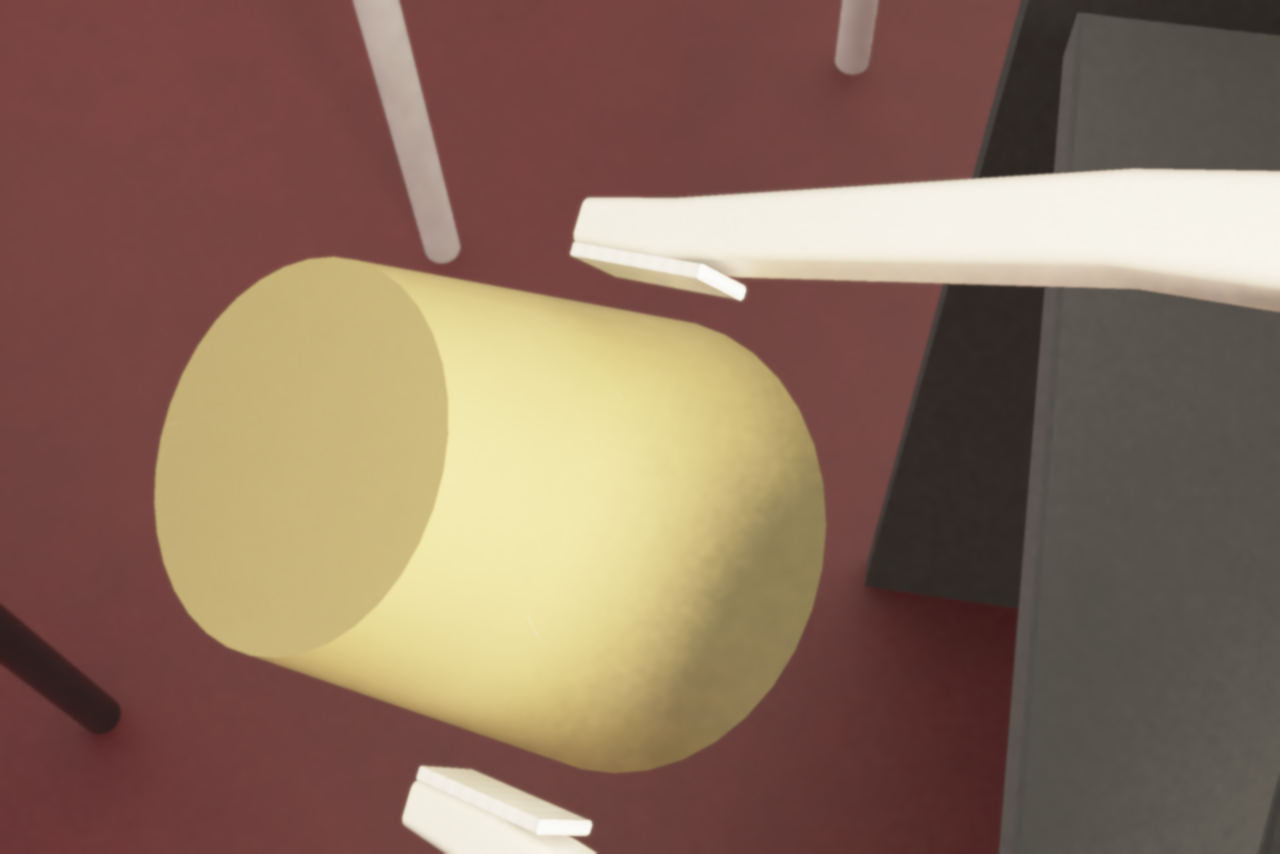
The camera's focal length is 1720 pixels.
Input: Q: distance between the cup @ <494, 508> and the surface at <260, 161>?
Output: 1.26 m
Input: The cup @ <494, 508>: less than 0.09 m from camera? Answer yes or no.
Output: No
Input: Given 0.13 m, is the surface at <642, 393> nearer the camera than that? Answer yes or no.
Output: No
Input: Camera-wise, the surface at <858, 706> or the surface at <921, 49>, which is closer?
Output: The surface at <858, 706>
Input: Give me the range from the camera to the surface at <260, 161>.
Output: 1.42 m
